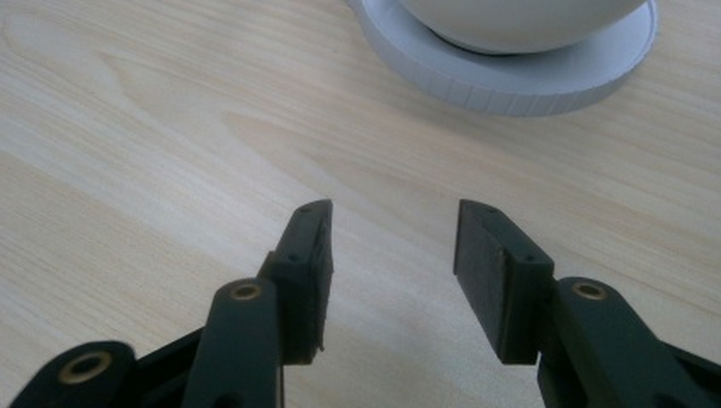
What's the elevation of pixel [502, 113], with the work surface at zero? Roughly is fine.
It's 0.00 metres up.
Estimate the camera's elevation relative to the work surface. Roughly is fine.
It's 0.15 metres up.
